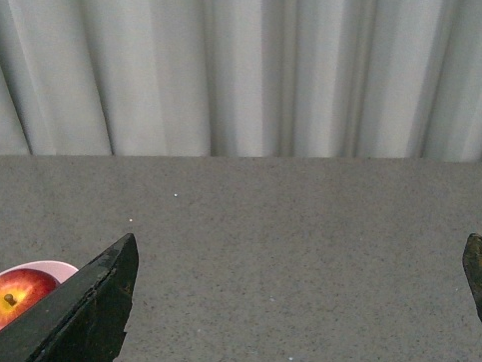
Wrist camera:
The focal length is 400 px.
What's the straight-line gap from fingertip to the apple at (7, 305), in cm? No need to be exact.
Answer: approx. 35 centimeters
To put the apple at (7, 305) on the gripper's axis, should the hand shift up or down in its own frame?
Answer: down
